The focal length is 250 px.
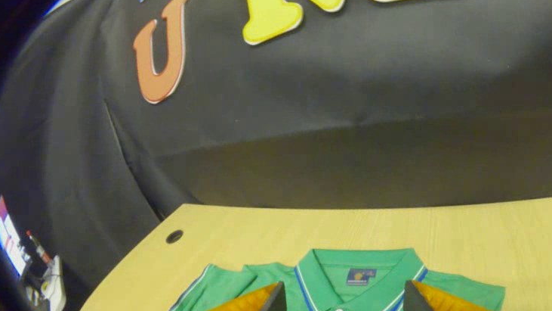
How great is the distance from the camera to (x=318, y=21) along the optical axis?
0.889 ft

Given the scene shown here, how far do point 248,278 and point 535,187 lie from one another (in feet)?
1.51

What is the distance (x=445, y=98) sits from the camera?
218 millimetres

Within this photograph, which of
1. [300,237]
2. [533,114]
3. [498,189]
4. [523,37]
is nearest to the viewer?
[523,37]

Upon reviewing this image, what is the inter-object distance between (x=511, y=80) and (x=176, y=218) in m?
0.77

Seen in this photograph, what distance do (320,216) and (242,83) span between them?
288 millimetres

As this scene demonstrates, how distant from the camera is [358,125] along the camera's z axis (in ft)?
0.97

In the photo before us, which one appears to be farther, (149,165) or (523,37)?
(149,165)

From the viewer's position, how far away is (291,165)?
39.3 centimetres

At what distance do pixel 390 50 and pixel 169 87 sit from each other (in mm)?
448

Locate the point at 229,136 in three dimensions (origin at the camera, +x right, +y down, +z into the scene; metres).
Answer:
(-0.084, -0.038, 0.423)

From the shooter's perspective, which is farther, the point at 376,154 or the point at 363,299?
the point at 376,154

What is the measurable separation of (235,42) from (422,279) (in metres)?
0.47

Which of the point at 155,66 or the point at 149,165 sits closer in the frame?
the point at 155,66

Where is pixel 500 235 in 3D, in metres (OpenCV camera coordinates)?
(0.288, 0.117, 0.200)

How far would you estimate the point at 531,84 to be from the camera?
0.469 feet

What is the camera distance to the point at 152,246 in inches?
21.11

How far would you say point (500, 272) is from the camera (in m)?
0.15

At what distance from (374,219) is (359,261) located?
0.10 meters

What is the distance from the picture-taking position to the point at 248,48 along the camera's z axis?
0.34 m

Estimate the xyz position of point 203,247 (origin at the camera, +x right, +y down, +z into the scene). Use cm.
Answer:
(-16.0, 20.1, 45.3)

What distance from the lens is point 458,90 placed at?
204 mm

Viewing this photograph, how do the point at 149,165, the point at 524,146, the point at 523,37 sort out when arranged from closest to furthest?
the point at 523,37
the point at 524,146
the point at 149,165
